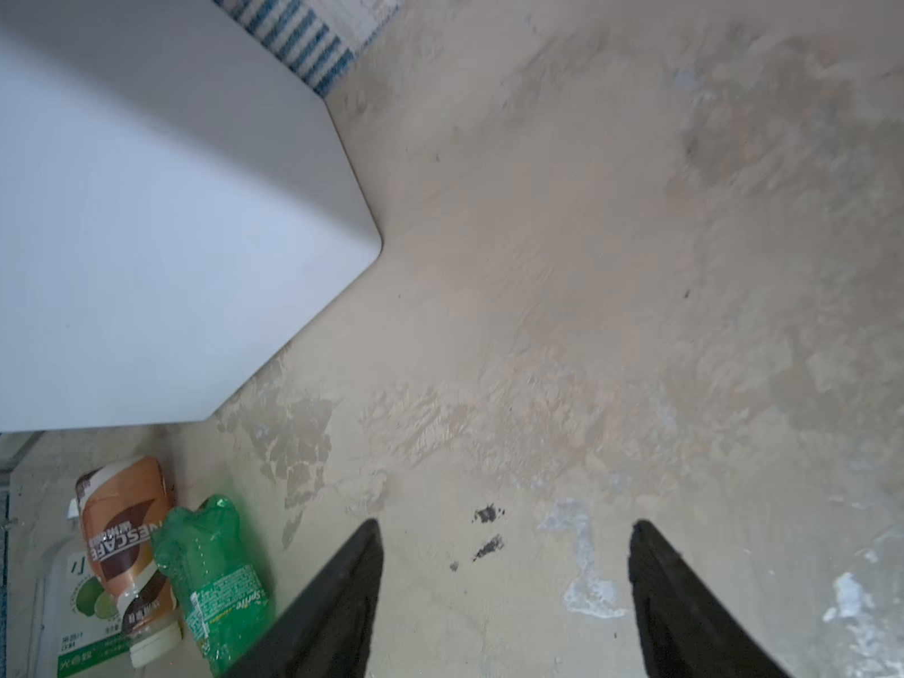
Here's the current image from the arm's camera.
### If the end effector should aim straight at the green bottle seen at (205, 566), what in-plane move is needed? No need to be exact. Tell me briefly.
9 inches left and 7 inches down, then it's aligned.

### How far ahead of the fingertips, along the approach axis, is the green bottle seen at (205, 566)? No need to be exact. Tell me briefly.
The green bottle seen at (205, 566) is 5 inches ahead.

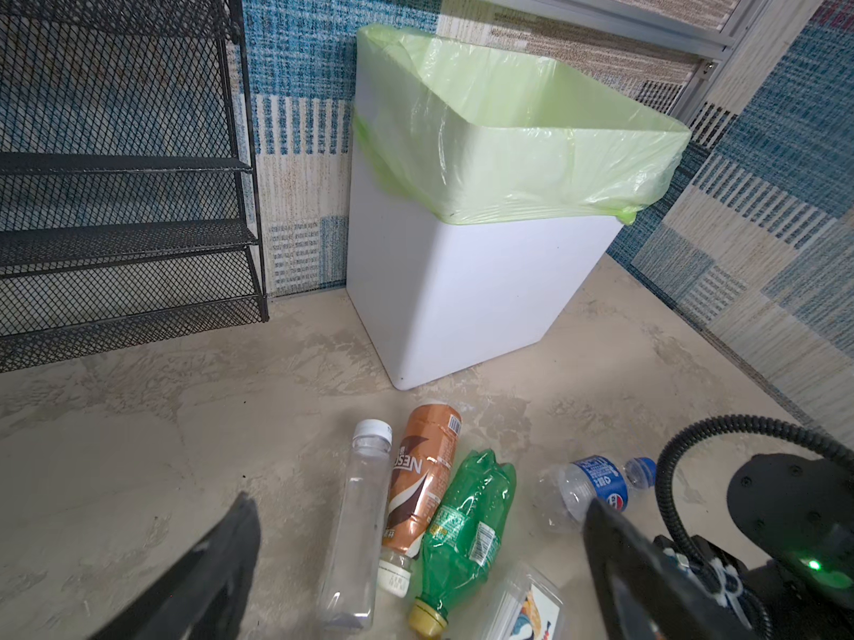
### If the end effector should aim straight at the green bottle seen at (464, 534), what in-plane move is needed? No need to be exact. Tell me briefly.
2 inches right and 9 inches down, then it's aligned.

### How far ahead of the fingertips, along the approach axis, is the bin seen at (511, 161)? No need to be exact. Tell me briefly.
The bin seen at (511, 161) is 9 inches ahead.

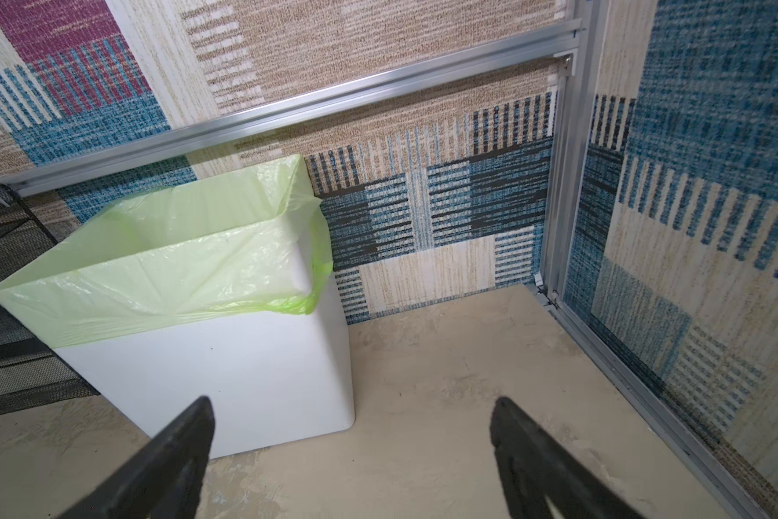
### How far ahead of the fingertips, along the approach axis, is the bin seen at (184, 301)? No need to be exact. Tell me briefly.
The bin seen at (184, 301) is 7 inches ahead.

